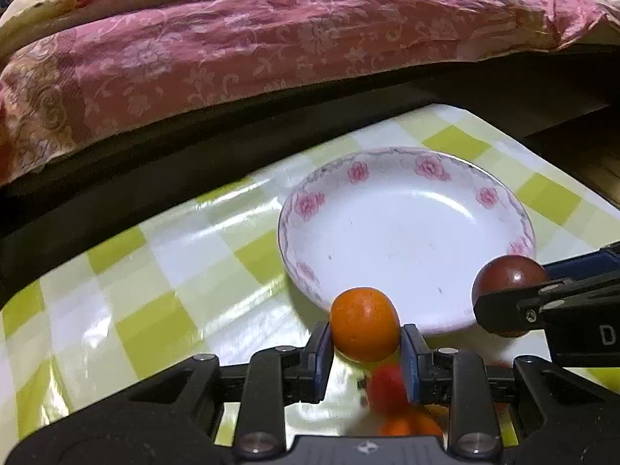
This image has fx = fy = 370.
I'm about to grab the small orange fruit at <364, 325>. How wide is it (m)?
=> 0.027 meters.
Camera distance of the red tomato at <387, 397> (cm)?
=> 18.4 centimeters.
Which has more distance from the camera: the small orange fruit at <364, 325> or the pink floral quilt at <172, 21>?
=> The pink floral quilt.
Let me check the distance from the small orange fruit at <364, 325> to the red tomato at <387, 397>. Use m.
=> 0.066 meters.
